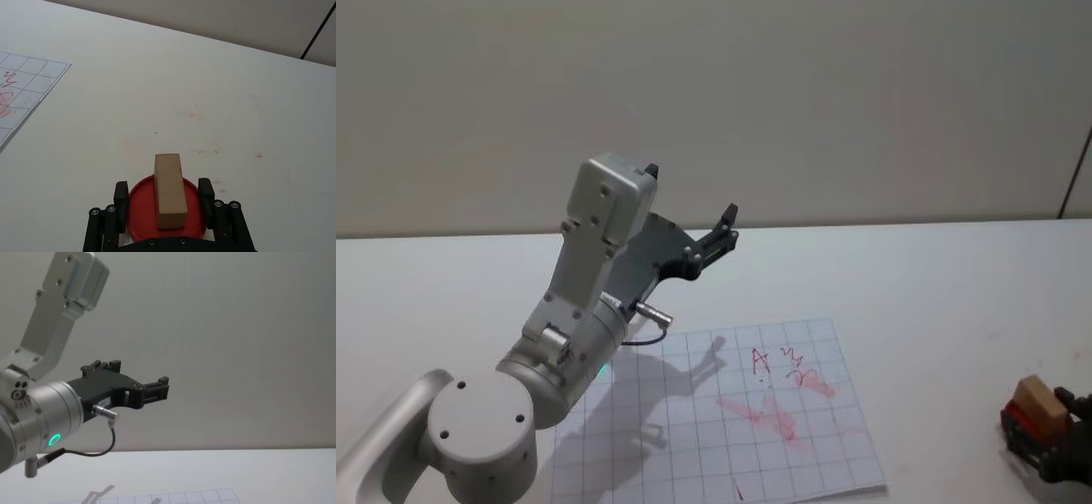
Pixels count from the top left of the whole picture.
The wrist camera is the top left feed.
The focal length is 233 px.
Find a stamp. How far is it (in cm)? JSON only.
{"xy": [169, 192], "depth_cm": 15.4}
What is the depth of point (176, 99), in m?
0.285
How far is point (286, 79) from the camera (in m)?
0.332
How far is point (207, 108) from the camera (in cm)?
27.9
